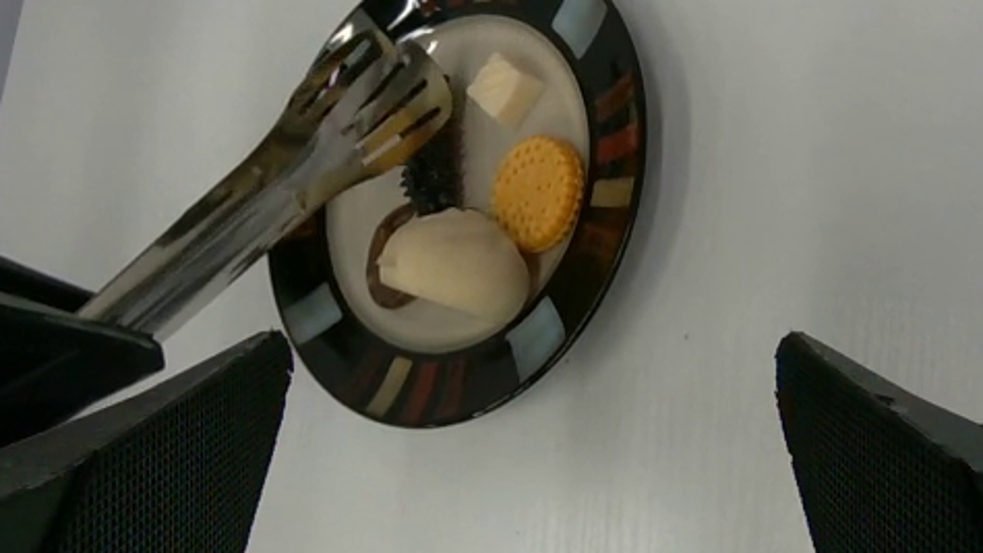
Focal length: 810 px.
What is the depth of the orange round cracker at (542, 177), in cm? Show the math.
True size ≈ 4.6 cm
Edges: (519, 247), (555, 139)
Size in the image = √((555 - 519)² + (247 - 139)²) = 114 px
Depth = focal length · true size / size in the image = 810 · 4.6 / 114 = 32.7 cm
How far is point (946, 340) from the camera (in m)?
0.255
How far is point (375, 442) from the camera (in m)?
0.389
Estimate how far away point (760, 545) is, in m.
0.276
